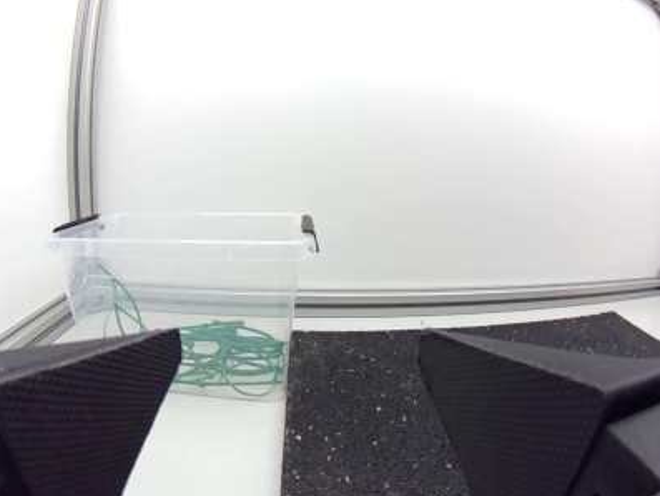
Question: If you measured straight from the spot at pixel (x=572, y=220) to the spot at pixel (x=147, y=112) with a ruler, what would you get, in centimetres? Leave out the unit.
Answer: 83.7

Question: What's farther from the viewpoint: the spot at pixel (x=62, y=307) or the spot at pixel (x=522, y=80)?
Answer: spot at pixel (x=522, y=80)

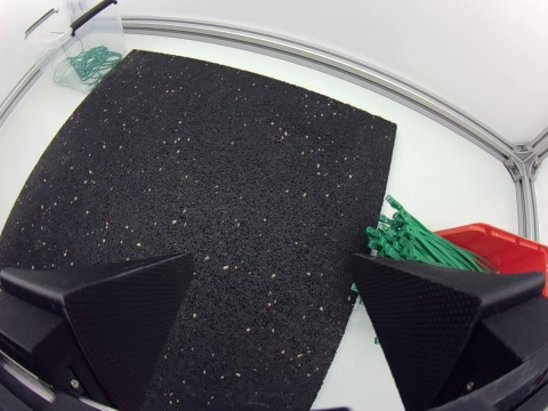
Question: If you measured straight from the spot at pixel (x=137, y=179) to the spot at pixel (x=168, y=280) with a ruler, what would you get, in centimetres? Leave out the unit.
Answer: 31.9

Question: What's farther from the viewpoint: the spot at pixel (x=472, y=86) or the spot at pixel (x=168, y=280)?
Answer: spot at pixel (x=472, y=86)

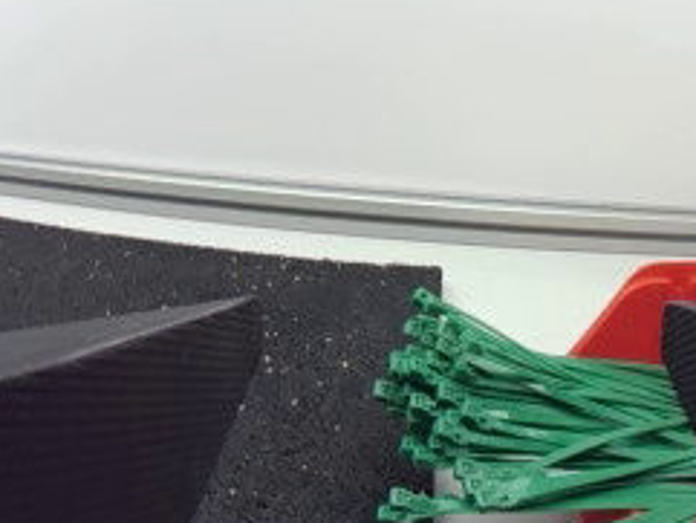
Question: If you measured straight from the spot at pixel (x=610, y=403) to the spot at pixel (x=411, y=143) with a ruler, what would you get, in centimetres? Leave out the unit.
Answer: 40.8

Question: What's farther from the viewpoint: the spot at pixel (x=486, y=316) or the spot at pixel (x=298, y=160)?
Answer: spot at pixel (x=298, y=160)

